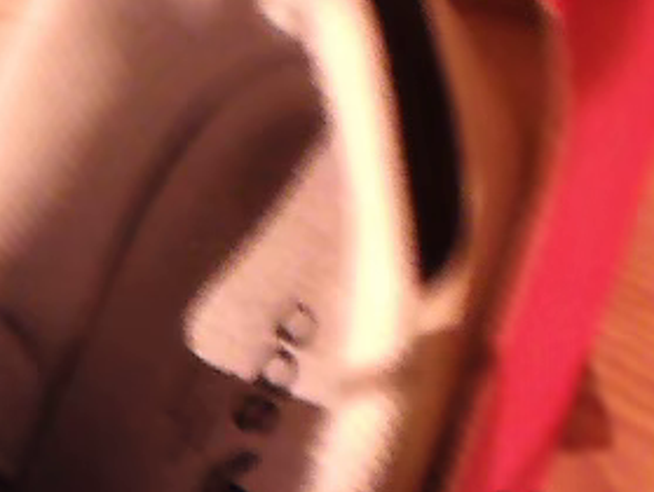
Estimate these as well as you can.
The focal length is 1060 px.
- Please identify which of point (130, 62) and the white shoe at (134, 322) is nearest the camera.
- point (130, 62)
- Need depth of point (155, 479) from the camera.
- approximately 19.9 cm
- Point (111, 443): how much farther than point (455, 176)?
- approximately 5.6 cm
